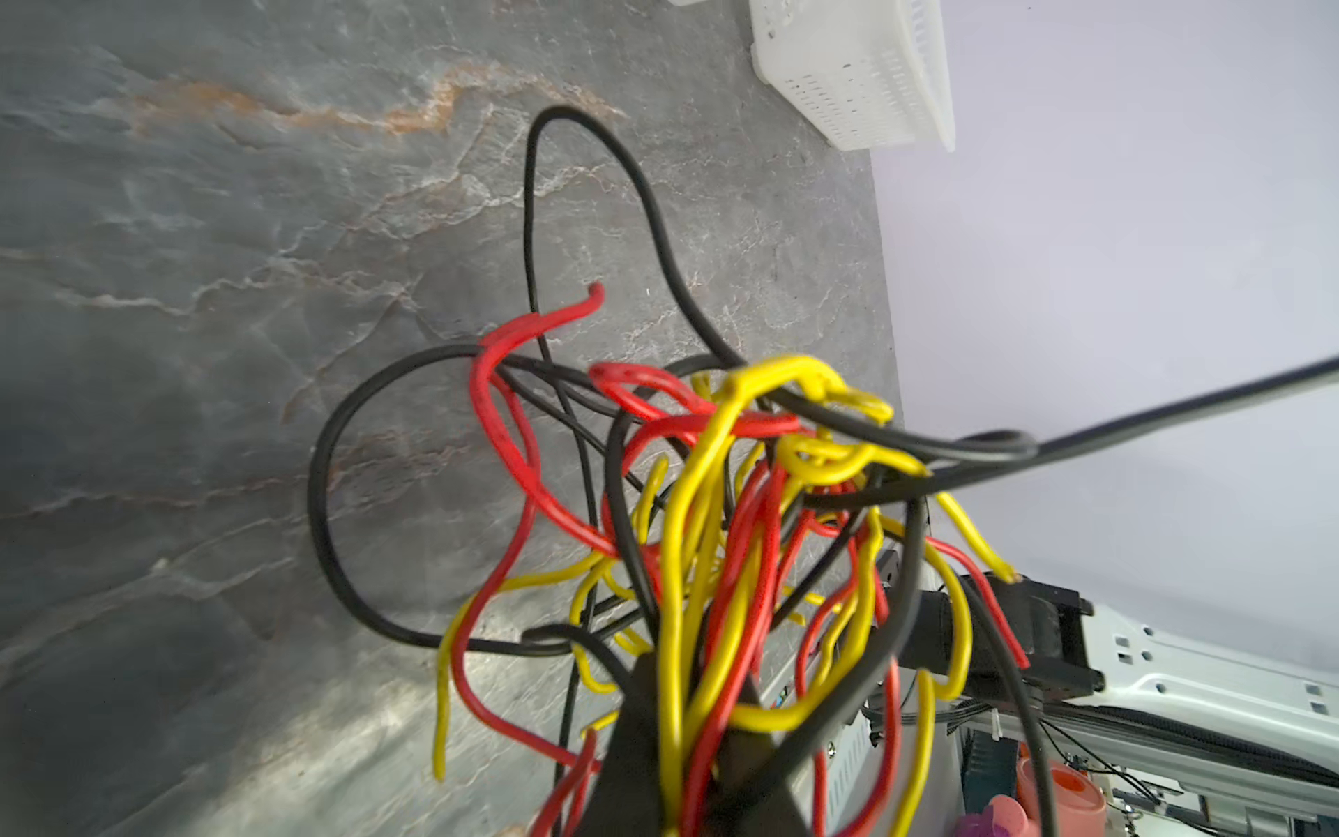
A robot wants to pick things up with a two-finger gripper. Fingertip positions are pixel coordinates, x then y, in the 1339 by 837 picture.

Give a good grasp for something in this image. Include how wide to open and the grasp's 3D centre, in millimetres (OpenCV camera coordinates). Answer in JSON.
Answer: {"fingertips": [[619, 112], [645, 321]], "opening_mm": 90, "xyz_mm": [-21, -83, 214]}

